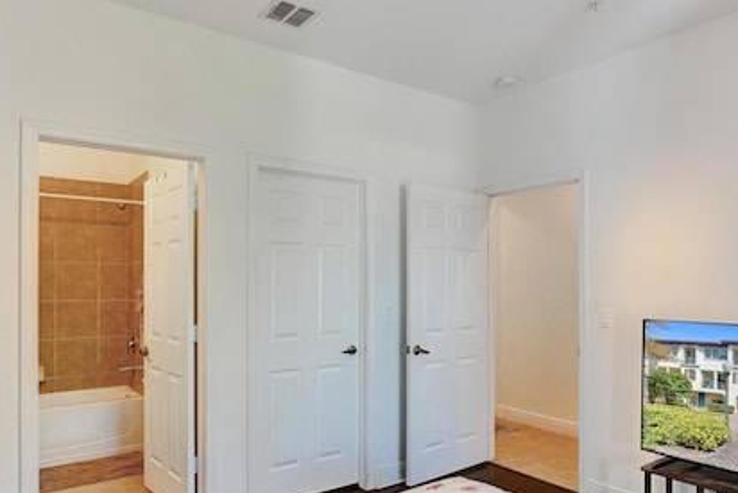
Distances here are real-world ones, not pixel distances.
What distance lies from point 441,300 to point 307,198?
1.22 metres

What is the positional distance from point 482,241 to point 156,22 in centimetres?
260

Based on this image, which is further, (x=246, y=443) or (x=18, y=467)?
(x=246, y=443)

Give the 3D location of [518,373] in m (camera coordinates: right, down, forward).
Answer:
(1.52, 1.29, 5.25)

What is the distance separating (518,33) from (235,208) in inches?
76.9

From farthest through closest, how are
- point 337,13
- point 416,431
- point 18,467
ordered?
point 416,431
point 337,13
point 18,467

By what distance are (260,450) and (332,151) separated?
1.92m

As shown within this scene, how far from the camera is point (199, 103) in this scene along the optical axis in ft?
9.86

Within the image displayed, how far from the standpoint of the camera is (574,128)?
352cm

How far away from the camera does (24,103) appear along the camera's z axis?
8.25 feet

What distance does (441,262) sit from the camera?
3.82 meters

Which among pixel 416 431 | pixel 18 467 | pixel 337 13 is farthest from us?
pixel 416 431

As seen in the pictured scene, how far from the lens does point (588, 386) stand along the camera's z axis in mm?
3319

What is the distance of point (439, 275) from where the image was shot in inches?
150

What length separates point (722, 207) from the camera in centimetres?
279

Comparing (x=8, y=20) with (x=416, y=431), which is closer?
(x=8, y=20)

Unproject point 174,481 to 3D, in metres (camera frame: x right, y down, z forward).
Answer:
(-1.16, 1.40, 3.12)

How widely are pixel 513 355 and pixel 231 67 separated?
384 cm

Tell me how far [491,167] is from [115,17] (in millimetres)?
2666

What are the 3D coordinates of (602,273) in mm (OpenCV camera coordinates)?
(1495, 175, 3310)

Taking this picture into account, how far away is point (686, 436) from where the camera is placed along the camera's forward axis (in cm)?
259

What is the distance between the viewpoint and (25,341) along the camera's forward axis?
8.08ft
